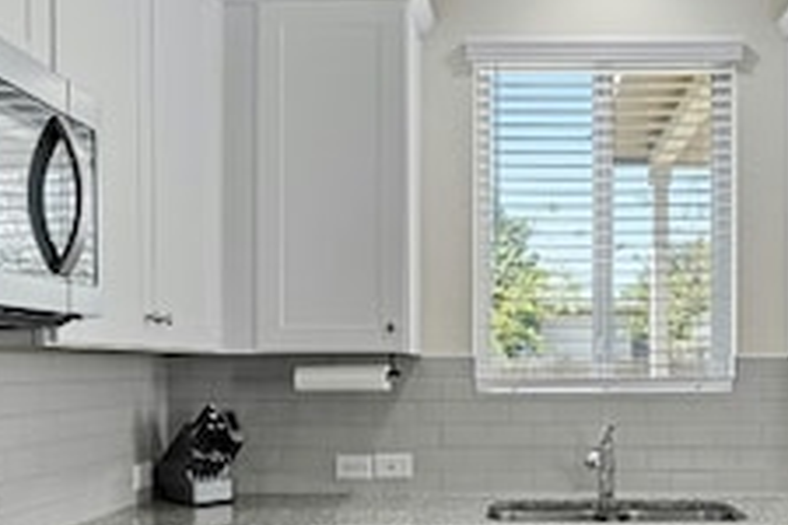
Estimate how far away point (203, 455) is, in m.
3.54
